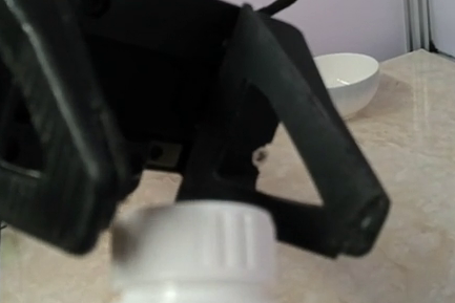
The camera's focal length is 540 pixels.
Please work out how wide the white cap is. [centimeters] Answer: about 1.2 centimeters
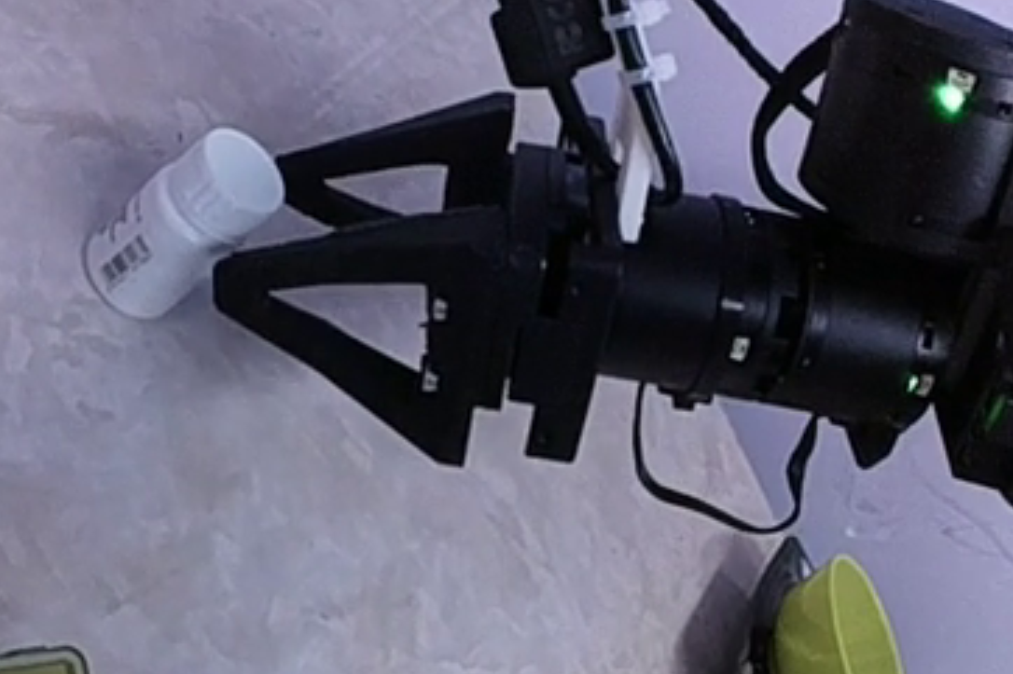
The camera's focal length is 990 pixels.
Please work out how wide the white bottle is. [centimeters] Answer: about 2.9 centimeters
